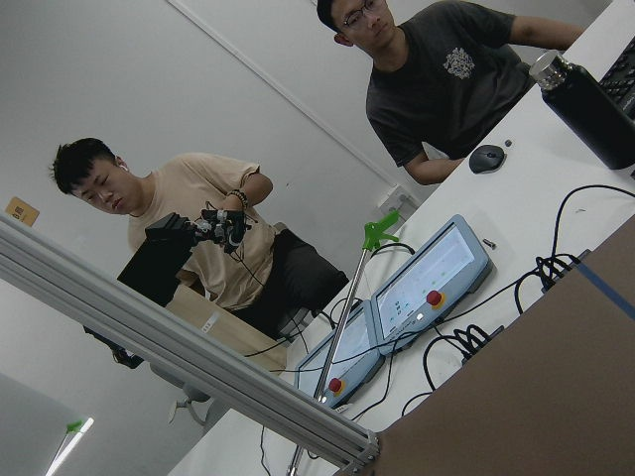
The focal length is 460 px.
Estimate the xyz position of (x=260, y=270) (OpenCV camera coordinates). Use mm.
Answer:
(-213, 124, 1681)

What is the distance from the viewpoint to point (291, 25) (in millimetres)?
2196

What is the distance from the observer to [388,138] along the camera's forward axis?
157.0cm

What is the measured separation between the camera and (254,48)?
2222 millimetres

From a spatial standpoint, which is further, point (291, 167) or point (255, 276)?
point (291, 167)

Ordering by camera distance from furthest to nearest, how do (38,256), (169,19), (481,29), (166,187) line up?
1. (169,19)
2. (166,187)
3. (481,29)
4. (38,256)

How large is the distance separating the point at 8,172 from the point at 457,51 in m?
2.278

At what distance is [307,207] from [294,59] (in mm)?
765

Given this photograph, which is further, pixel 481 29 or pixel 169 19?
pixel 169 19

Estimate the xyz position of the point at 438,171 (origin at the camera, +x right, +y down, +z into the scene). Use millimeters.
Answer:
(388, -213, 1492)

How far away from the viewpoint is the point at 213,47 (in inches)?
86.91

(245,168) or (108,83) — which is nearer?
(245,168)

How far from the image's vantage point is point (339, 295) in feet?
4.528

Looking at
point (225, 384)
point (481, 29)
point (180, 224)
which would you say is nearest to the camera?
point (225, 384)

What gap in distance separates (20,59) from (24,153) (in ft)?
1.503

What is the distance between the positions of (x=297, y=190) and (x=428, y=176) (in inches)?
42.55

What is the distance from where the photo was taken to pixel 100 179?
1.485 m

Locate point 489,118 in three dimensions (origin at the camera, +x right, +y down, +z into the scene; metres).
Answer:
(0.539, -0.373, 1.448)

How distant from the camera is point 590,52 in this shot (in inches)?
40.68

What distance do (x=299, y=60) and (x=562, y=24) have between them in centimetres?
123.5

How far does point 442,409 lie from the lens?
0.620 meters

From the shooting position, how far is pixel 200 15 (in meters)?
2.154

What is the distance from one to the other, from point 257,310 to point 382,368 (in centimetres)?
81.0
